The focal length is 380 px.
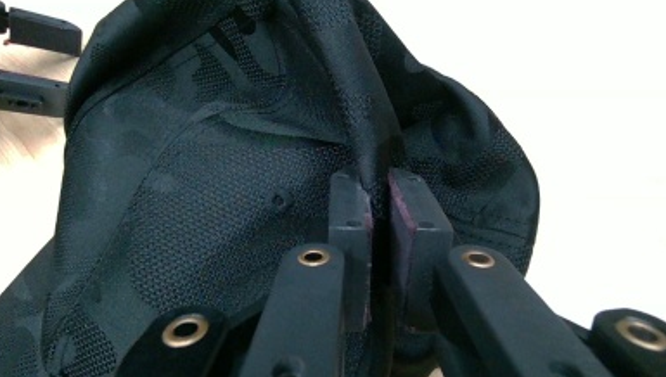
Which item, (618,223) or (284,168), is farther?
(618,223)

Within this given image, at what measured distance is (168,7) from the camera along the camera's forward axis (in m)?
0.12

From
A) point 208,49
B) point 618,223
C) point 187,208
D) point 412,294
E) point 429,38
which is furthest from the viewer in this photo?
point 429,38

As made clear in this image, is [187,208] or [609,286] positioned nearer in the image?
[187,208]

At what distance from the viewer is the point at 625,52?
0.659 ft

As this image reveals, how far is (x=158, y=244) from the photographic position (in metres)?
0.10

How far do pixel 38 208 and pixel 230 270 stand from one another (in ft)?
0.62

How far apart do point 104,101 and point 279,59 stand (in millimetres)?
86

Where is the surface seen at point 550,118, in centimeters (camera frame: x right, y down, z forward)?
(11.2, -3.6, 18.8)

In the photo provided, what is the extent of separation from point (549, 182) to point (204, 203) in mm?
153

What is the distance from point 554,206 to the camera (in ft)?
0.54

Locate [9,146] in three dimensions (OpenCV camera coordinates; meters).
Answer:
(-0.212, -0.028, 0.251)

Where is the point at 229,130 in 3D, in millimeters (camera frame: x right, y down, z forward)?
(-31, -17, 114)

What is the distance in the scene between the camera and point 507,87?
20.3 cm

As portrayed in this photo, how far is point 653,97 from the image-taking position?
183 mm

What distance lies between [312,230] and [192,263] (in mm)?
31

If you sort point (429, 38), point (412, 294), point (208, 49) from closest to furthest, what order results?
point (412, 294), point (208, 49), point (429, 38)

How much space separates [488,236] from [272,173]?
6.6 cm

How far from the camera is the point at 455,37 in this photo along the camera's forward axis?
229 mm

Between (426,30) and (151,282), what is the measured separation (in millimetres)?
216

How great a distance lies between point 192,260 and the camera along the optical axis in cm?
9.6

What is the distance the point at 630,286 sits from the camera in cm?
14.5

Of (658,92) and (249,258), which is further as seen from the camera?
(658,92)
